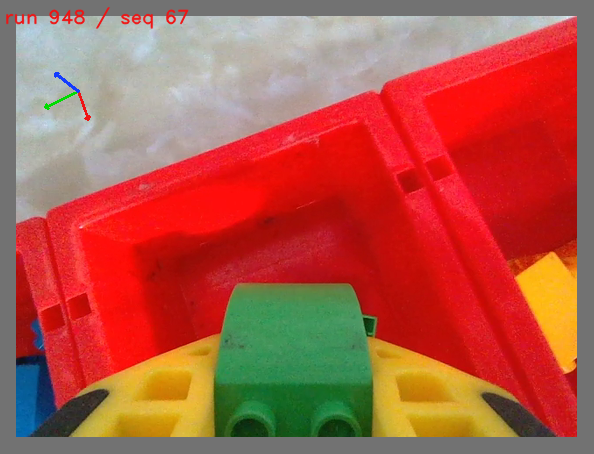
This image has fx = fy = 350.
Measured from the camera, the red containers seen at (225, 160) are 0.11 m away.
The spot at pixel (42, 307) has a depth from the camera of 0.11 m.
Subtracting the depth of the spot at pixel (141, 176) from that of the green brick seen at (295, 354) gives -0.04 m.
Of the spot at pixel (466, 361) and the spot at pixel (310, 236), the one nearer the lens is the spot at pixel (466, 361).
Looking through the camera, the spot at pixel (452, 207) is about 0.11 m away.
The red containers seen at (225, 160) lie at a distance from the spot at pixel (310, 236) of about 0.08 m.
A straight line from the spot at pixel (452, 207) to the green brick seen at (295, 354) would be 0.07 m long.
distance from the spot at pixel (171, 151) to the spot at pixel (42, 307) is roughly 0.12 m
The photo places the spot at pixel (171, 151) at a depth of 0.20 m.
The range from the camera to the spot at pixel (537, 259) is 0.15 m.
